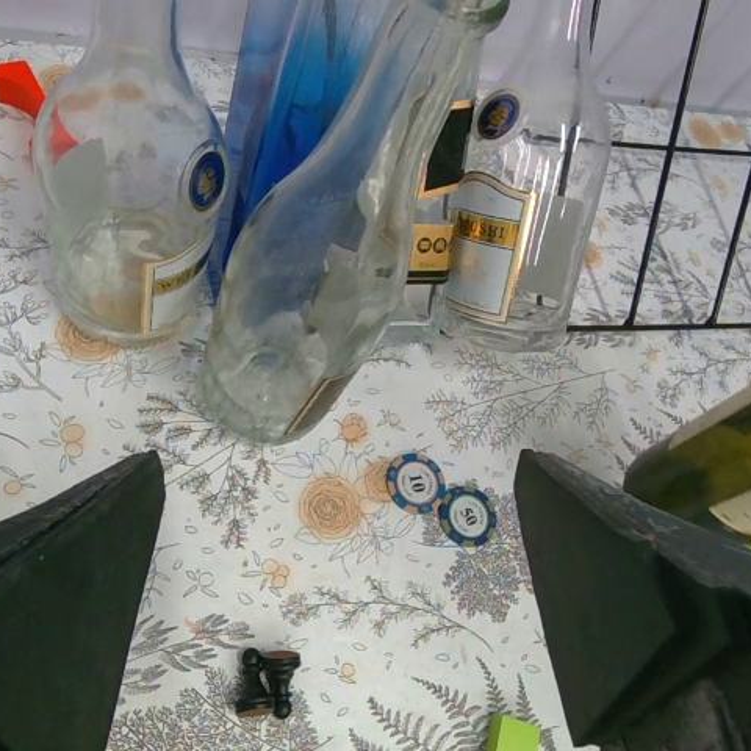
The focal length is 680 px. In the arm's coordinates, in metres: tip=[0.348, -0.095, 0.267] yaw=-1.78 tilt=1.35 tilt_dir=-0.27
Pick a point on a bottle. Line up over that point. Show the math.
Bottle: at (319, 258)
Spot straight below the gripper: (208, 618)
Gap right in the image ≈ 0.013 m
Gap up in the image ≈ 0.116 m
Image right, in the arm's axes = (cos(yaw), sin(yaw)) = (cos(-1.78), sin(-1.78)) = (-0.208, -0.978)
Image up, in the arm's axes = (-sin(yaw), cos(yaw)) = (0.978, -0.208)
Move = gap right × image right + gap up × image up = 0.013 × (-0.208, -0.978) + 0.116 × (0.978, -0.208) = (0.111, -0.037) m
Goal = tip + move = (0.348, -0.095) + (0.111, -0.037) = (0.459, -0.132) m
Distance to move = √(0.111² + (-0.037)²) = 0.117 m
Lined up before the move (within 0.02 m)? 0.117 ≥ 0.02, so no
